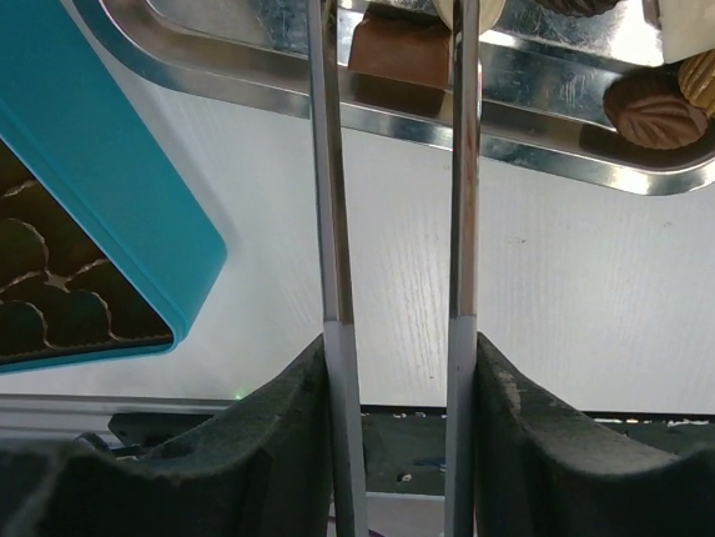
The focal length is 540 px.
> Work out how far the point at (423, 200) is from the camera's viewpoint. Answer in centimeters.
24.6cm
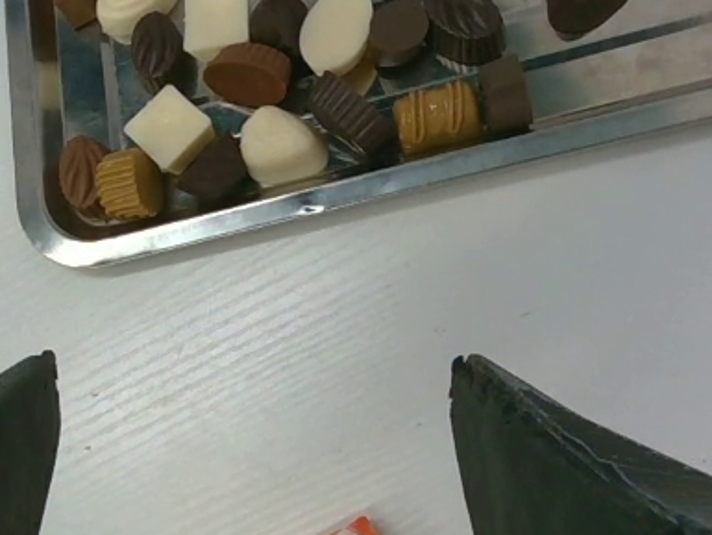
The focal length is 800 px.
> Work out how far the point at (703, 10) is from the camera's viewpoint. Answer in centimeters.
31.6cm
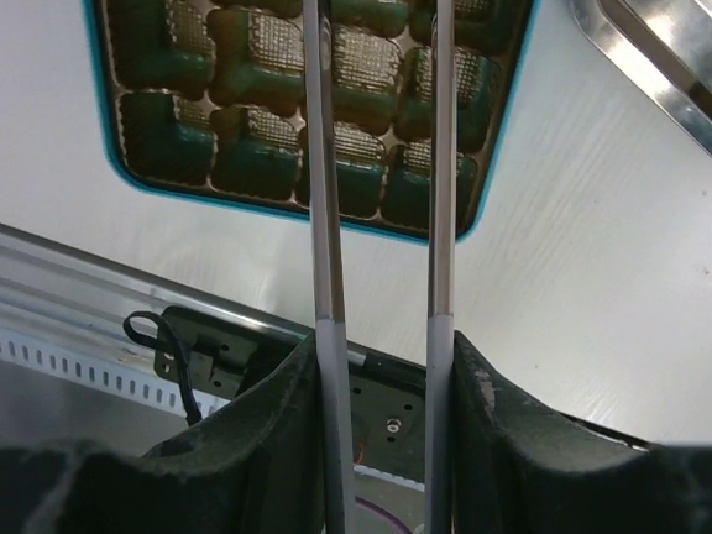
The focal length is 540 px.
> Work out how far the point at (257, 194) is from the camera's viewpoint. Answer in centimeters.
27.2cm
